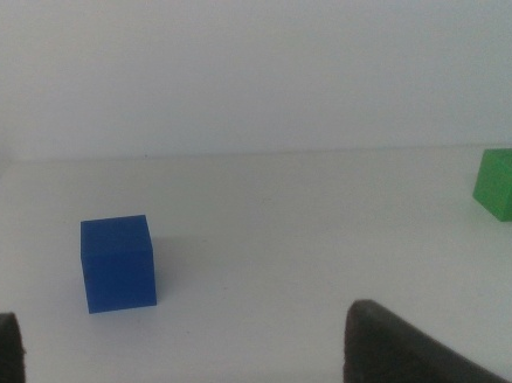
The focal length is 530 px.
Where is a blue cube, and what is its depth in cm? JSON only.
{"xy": [116, 264], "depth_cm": 36.1}
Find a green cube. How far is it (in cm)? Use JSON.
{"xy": [511, 183], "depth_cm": 45.6}
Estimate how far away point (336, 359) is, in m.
0.331
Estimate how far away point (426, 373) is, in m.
0.085
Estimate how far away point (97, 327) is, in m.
0.371
